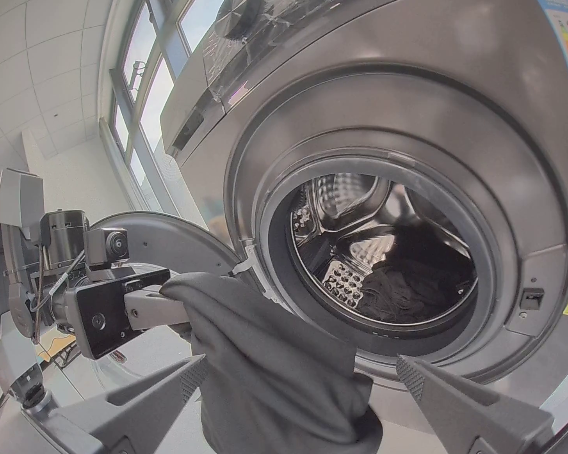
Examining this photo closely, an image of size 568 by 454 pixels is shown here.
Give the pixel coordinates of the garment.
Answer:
(273, 377)

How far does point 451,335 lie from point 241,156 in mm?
364

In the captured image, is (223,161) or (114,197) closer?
(223,161)

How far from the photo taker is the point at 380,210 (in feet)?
1.51

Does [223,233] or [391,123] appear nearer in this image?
[391,123]

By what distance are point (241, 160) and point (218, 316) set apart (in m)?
0.21

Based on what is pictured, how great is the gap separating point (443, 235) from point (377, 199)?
0.18 meters

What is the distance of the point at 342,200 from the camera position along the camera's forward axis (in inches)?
20.84

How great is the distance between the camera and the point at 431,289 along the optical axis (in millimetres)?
320

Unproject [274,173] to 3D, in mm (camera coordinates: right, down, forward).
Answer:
(-12, -65, 243)

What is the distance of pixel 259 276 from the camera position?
0.38 m

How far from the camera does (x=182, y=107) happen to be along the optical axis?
276mm

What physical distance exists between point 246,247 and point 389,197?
333mm

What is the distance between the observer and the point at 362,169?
0.17 metres

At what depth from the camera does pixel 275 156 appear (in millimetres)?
229

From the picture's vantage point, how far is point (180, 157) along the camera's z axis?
1.168ft

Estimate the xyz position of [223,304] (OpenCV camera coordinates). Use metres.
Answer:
(-0.039, 0.048, 0.120)

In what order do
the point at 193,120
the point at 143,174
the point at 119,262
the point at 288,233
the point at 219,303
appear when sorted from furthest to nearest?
1. the point at 143,174
2. the point at 288,233
3. the point at 193,120
4. the point at 119,262
5. the point at 219,303
